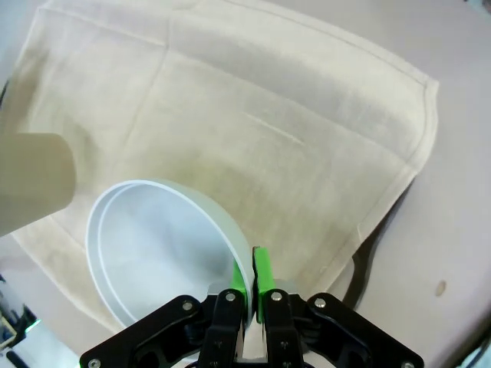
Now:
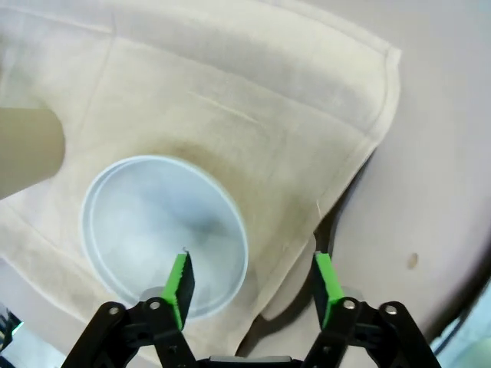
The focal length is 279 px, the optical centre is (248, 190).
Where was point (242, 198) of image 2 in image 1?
[284, 218]
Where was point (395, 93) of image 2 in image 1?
[434, 124]
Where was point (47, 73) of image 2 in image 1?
[95, 80]
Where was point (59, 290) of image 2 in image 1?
[86, 294]
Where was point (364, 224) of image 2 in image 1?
[399, 250]
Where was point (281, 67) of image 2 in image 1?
[331, 94]
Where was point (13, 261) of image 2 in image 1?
[40, 261]
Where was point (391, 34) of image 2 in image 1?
[432, 66]
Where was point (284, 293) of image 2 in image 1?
hidden
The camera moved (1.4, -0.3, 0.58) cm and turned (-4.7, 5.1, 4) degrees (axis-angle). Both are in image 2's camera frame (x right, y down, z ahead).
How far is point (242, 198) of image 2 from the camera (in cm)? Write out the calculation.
Same point in image 1: (284, 218)
Lens distortion: small
Without the rotation = (284, 218) rotated by (4.7, -5.1, -4) degrees = (260, 193)
Disparity in x = 260 − 242 = 18 px
Pixels from centre = 260 − 248 = 12 px
Depth = (focal length × move right − pixels from centre × move ahead) / disparity = (279 × 1.4 − 12 × 0.58) / 18 = (390.6 − 6.96) / 18 = 383.64 / 18 = 21.3 cm
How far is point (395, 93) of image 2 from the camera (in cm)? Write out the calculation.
Same point in image 1: (434, 124)
Lens distortion: too large to triangulate
Depth by eye ≈ 17.3 cm
